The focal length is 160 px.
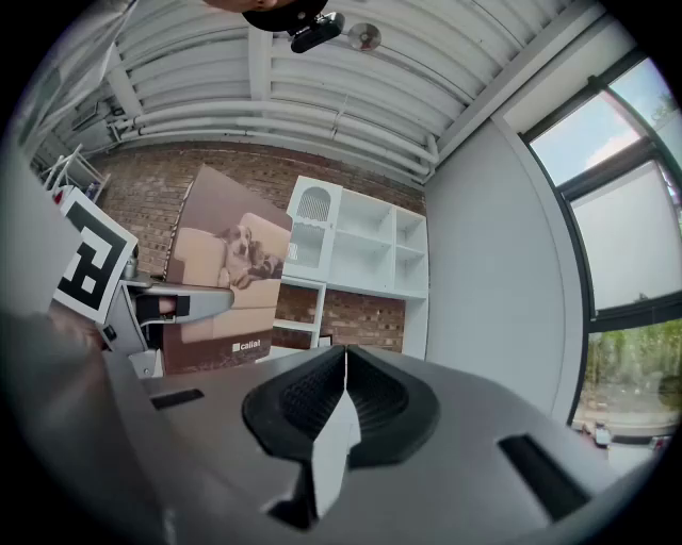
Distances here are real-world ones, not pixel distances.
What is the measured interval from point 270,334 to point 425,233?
1.22 m

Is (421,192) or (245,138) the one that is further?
(421,192)

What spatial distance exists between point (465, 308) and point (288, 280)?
1237mm

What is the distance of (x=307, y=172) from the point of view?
1326mm

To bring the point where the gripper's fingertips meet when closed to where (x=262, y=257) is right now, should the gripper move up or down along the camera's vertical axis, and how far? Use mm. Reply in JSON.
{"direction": "up", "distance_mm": 70}

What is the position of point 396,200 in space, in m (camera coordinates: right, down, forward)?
(0.535, -0.703, 1.533)

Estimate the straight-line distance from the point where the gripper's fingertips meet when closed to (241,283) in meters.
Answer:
0.15

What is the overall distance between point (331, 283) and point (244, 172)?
1.28 m

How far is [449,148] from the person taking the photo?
3.948ft

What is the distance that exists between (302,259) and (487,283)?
47.59 inches

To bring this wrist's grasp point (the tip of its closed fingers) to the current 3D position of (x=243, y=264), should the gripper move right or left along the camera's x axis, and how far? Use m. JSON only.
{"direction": "left", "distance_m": 0.121}

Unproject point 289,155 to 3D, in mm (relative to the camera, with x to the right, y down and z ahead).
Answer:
(-534, -1094, 1321)

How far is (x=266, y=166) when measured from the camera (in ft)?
4.05

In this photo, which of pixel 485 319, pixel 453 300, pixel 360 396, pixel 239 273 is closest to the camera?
pixel 360 396

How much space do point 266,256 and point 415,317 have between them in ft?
3.68

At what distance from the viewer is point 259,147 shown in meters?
1.26

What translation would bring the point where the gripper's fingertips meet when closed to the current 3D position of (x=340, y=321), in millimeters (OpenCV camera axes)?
(-23, 328, 1015)

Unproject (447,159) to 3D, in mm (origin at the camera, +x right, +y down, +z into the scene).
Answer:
(1092, -1177, 1348)

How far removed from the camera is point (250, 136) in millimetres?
1242

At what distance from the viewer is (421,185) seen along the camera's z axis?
1.72 metres

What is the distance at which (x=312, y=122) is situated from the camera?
3.705 feet

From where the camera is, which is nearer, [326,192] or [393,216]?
[326,192]

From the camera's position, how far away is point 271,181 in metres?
1.21

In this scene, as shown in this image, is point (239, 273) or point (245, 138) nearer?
point (239, 273)

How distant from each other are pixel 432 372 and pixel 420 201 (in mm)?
1955

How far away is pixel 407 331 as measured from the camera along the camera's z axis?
1.12 m

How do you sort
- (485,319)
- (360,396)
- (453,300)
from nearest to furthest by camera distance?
1. (360,396)
2. (485,319)
3. (453,300)
